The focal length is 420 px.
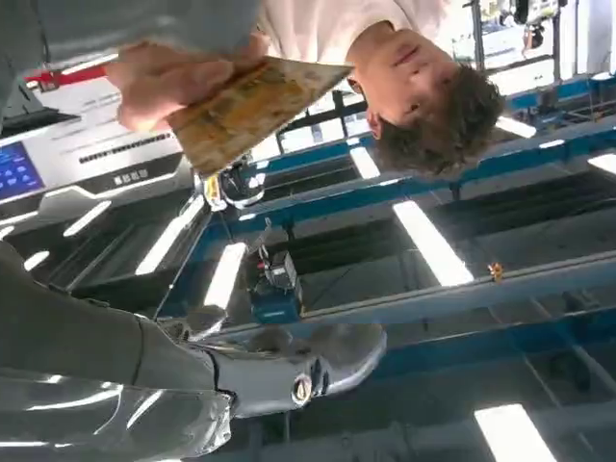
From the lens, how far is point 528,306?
2.569 metres

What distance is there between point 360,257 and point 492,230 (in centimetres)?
106.4

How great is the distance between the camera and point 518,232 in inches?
133.51

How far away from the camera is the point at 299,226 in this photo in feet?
14.696

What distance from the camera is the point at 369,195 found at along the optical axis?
4.336m

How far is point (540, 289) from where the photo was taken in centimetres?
246.6

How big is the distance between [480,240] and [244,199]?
7.043ft

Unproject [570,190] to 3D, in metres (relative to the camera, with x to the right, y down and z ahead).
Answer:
(2.052, -0.322, 3.437)

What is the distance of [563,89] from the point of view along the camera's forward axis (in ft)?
14.187

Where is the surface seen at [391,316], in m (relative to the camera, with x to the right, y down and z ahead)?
(0.504, 0.522, 2.595)

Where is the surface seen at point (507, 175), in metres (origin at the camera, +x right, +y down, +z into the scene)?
(1.853, -0.517, 4.044)

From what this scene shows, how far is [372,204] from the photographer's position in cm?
439.9

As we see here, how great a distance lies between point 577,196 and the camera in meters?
3.374

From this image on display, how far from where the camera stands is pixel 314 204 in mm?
4363
